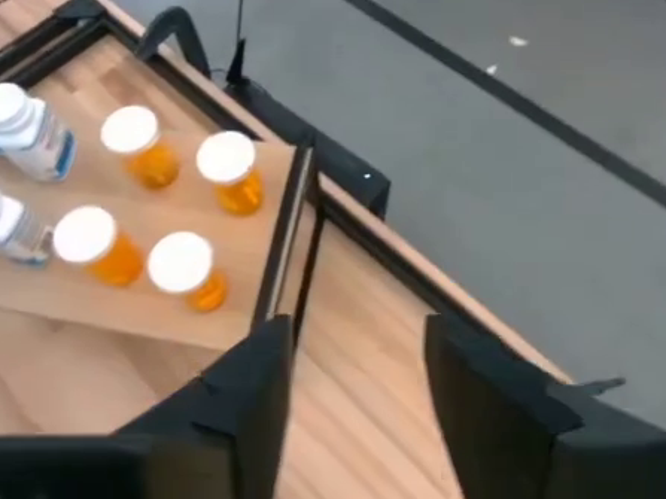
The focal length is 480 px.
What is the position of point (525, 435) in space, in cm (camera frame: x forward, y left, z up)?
(6.5, -2.6, -2.5)

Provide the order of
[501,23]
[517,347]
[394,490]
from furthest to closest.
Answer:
[501,23] → [517,347] → [394,490]

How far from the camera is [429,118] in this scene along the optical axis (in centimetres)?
166.7

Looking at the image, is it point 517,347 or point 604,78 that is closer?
point 517,347

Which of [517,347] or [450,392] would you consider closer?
[450,392]

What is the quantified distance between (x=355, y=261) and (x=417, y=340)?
11.3 centimetres

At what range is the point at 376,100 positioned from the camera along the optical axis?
5.586 feet

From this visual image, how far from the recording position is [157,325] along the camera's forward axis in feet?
1.27

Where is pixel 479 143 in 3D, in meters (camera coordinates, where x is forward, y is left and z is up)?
(1.622, -0.485, 0.352)

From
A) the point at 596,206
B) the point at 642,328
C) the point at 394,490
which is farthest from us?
the point at 596,206

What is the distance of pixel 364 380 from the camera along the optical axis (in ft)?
1.67

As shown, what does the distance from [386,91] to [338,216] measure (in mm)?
1273

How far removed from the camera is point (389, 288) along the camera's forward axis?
549 millimetres

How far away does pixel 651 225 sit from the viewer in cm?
150.2

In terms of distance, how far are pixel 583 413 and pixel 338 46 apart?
1.91 meters

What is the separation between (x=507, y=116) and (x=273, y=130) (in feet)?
3.25

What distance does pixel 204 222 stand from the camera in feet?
1.38

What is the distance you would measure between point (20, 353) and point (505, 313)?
1213 millimetres

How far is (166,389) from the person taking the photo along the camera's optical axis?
0.51 metres

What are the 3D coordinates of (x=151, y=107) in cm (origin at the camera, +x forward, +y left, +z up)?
(65.6, 25.0, 19.5)

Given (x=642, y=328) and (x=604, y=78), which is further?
(x=604, y=78)

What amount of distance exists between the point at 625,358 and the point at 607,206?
47.4cm

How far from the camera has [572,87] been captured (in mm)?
1712
